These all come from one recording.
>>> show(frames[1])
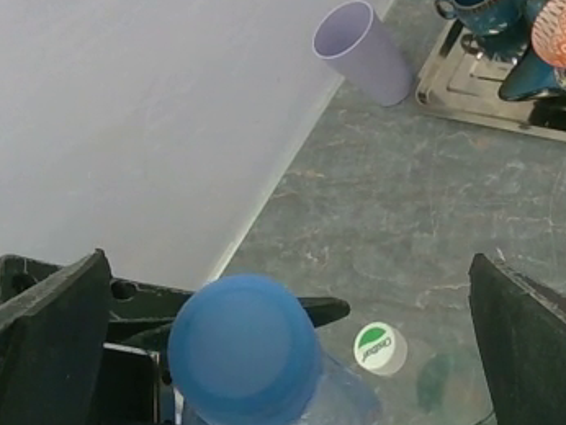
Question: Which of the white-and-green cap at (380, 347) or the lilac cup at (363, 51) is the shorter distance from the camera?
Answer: white-and-green cap

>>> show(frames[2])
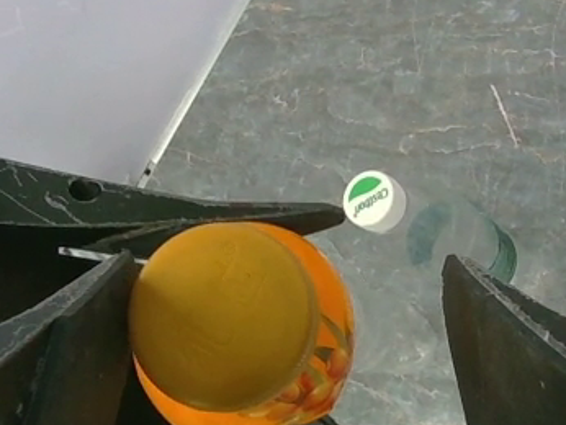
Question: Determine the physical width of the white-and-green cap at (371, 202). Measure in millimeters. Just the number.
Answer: 34

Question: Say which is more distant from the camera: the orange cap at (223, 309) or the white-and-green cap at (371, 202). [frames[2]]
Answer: white-and-green cap

